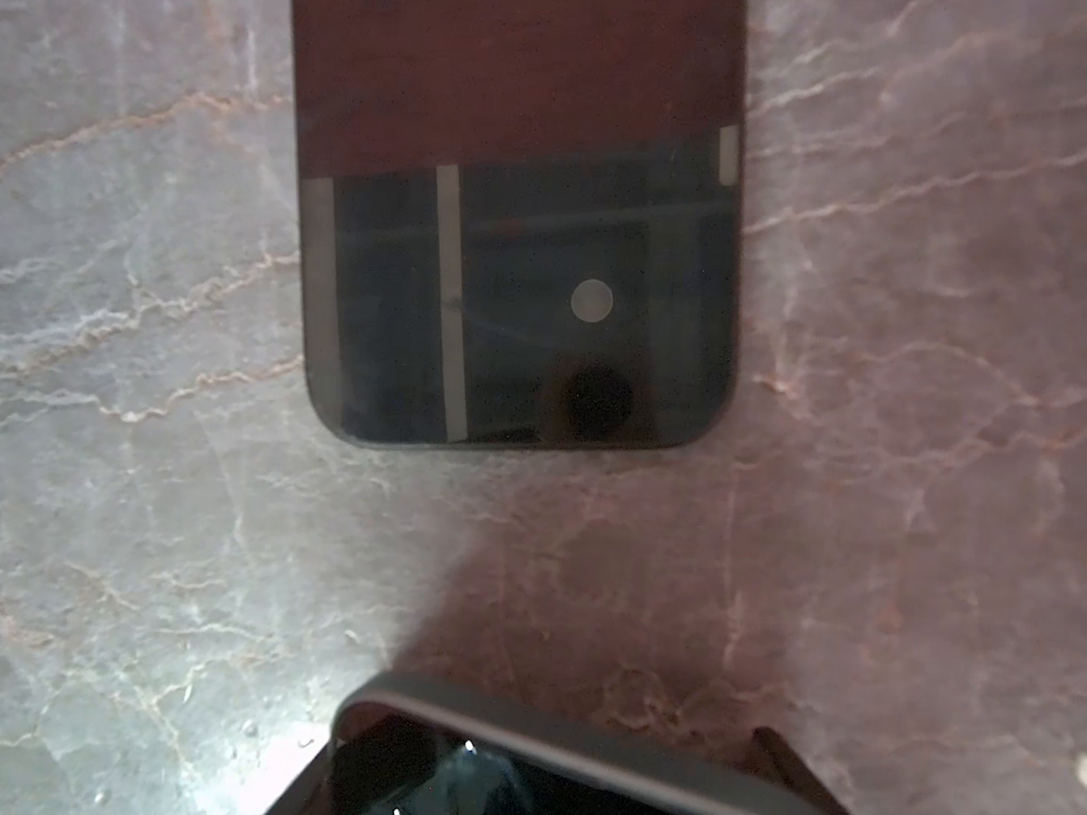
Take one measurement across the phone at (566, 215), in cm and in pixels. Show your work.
Actual size ~ 7.2 cm
Edges: (300, 215), (739, 215)
Size in pixels = 739 - 300 = 439 px
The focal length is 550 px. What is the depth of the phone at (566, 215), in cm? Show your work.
Distance from the camera = focal length * actual size / size in pixels = 550 * 7.2 / 439 = 9.0 cm
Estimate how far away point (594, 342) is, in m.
0.09
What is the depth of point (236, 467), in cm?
10.1
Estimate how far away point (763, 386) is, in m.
0.09
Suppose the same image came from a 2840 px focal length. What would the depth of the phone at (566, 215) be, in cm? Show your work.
Distance from the camera = focal length * actual size / size in pixels = 2840 * 7.2 / 439 = 46.6 cm
